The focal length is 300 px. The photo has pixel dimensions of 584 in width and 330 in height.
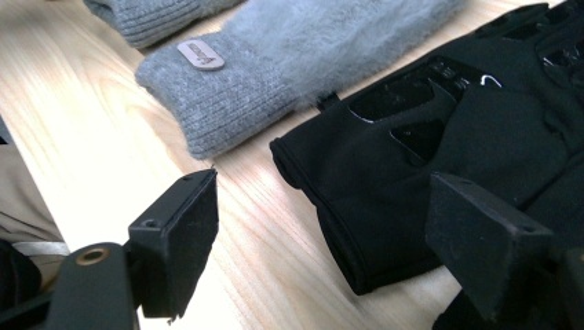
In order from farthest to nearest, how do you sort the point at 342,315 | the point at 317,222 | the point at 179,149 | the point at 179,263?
the point at 179,149
the point at 317,222
the point at 342,315
the point at 179,263

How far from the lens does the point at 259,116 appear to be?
151mm

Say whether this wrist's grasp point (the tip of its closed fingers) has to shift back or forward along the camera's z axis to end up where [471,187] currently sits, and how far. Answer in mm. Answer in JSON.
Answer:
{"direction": "back", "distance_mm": 32}

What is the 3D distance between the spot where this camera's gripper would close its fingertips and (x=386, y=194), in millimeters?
35

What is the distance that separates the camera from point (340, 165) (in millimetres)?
139

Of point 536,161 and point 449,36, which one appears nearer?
point 536,161

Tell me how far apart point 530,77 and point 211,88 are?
6.36 inches

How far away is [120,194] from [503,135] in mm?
195

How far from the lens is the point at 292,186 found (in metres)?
0.151

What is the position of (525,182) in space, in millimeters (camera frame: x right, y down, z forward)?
(96, 7, 122)

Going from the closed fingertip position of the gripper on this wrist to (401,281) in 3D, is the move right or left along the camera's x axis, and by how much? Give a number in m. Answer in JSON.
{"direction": "right", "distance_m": 0.035}

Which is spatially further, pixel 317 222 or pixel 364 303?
pixel 317 222

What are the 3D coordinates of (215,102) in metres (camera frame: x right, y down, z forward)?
(-0.037, -0.030, 0.146)

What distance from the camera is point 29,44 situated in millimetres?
258

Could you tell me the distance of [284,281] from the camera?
0.422 feet

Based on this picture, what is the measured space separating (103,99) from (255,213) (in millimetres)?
145

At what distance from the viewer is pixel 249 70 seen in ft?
0.515

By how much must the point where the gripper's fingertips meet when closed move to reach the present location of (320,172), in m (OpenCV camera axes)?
(0.004, -0.003, 0.026)

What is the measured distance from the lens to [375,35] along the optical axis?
167mm

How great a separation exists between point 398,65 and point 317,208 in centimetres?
11.3

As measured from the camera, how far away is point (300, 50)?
0.521 feet

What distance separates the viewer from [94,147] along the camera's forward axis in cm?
18.4

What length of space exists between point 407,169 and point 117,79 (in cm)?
20.7

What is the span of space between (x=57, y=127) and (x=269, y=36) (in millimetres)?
154

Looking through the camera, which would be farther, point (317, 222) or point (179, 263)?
point (317, 222)

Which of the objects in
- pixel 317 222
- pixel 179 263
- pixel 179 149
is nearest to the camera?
pixel 179 263

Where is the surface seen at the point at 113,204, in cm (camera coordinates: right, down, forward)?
(-9.6, 2.1, 16.1)
